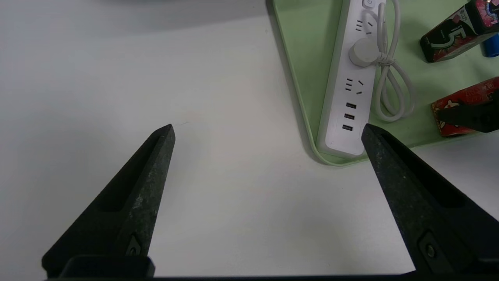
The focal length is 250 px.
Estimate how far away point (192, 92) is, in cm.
32.2
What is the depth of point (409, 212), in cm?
8.7
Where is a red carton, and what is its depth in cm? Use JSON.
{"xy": [475, 95], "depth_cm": 28.3}
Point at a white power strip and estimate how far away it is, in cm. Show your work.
Pixel: (351, 82)
Edges: (329, 72), (374, 80)
Span in the image = √((374 - 329)² + (80 - 72)²) = 46 px
Real span ≈ 5.5 cm
Depth = focal length · real span / span in the image = 250 · 5.5 / 46 = 29.9 cm
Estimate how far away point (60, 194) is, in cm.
28.6
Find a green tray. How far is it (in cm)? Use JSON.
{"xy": [307, 16], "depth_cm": 35.4}
